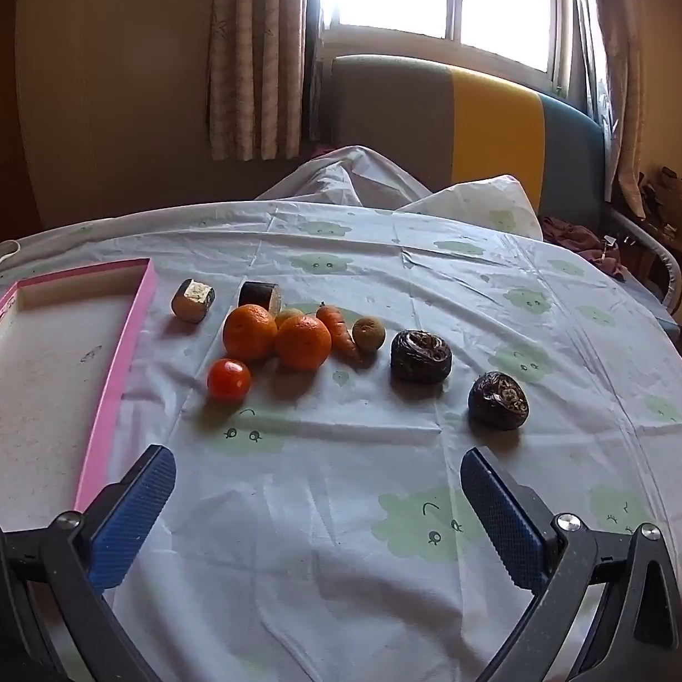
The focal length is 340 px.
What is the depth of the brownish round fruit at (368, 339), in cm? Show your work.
Actual span ≈ 2.6 cm
Edges: (368, 317), (368, 352)
Span in the image = 352 - 317 = 35 px
Distance from the camera = focal length · actual span / span in the image = 340 · 2.6 / 35 = 25.3 cm
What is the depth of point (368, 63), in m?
0.785
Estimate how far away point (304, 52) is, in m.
0.810
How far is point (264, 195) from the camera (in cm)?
75.7
